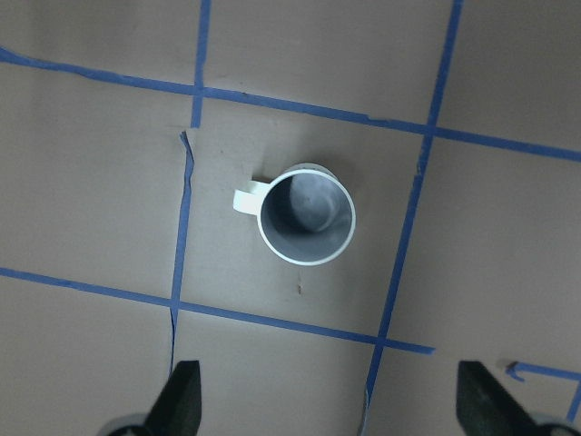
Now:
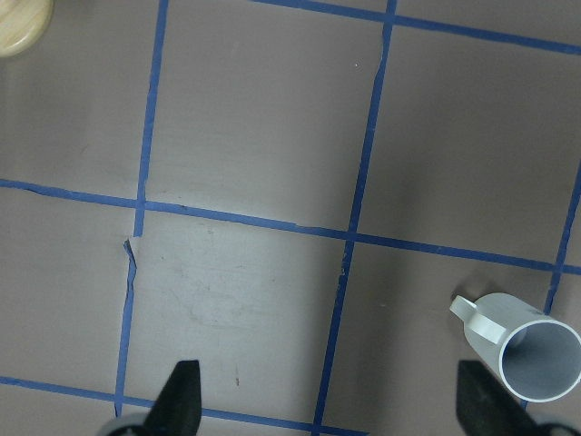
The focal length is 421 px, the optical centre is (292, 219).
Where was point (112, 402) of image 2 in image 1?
[167, 308]
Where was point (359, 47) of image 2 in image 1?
out of view
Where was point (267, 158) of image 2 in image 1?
[340, 38]
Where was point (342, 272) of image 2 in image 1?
[418, 172]
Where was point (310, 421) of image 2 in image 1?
[375, 334]
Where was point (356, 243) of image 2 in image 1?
[435, 139]
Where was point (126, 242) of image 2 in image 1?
[183, 133]
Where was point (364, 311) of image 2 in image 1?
[439, 214]
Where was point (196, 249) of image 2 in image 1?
[258, 143]
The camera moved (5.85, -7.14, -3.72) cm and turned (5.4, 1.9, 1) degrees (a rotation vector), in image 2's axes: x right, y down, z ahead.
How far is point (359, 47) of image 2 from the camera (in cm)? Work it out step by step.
Match in image 1: out of view, so can't triangulate
Depth ≈ 45.4 cm
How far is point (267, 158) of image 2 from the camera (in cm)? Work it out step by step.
Match in image 1: (340, 38)
Lens distortion: small
Without the rotation = (340, 38) rotated by (-5.4, -1.9, -1) degrees = (322, 83)
Shift in y = 83 − 158 = -75 px
Pixels from centre = 83 − 219 = -136 px
Depth = (focal length × move down − pixels from centre × move ahead) / shift = (421 × (-7.14) − (-136) × (-3.72)) / (-75) = (-3005.94 − 505.92) / (-75) = -3511.86 / (-75) = 46.8 cm
